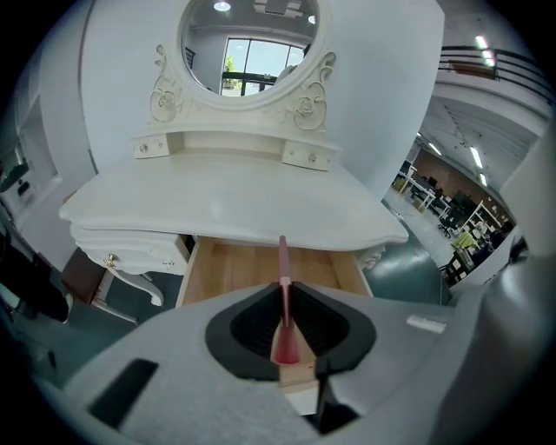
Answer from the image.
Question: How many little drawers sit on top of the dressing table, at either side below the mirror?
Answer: There are two little drawers on top.

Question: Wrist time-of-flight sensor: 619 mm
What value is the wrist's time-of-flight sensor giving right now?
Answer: The wrist time-of-flight sensor reads 619 mm.

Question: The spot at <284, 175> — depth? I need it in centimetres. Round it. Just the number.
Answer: 34

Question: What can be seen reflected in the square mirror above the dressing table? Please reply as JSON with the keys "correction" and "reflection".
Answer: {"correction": "The mirror is rounded, not square.", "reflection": "a window and ceiling lights"}

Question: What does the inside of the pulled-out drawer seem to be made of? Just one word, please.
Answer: Wood

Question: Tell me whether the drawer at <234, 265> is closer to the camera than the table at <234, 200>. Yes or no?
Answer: no

